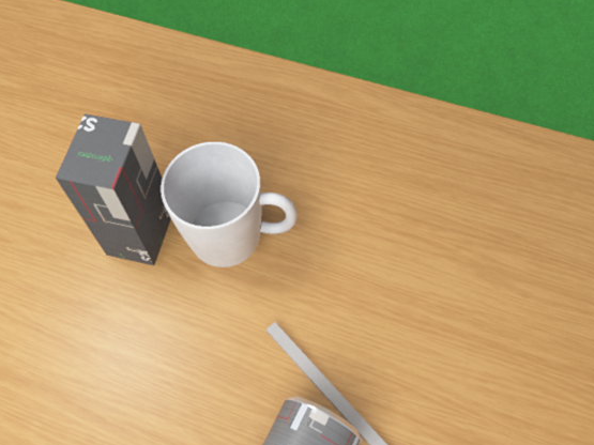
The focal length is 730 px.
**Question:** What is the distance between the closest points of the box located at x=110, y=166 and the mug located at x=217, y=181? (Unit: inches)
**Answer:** 0.6

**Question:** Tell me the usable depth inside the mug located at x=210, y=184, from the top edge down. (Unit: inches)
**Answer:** 3.7

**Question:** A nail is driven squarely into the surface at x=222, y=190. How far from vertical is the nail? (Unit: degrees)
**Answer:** 84

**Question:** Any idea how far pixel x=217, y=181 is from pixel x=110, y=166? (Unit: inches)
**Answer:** 5.4

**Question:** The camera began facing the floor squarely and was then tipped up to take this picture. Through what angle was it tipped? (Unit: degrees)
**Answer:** 26

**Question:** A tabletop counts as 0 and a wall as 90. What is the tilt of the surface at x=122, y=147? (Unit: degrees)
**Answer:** 1

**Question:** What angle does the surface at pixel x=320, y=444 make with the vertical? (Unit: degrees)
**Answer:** 74

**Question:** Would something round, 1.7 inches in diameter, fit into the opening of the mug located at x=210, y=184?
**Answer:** Yes.

